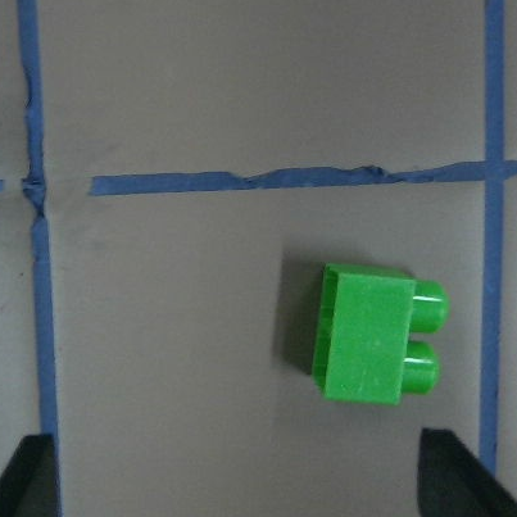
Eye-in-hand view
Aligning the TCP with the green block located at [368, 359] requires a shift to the right.
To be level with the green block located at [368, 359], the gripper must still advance 12.7 cm.
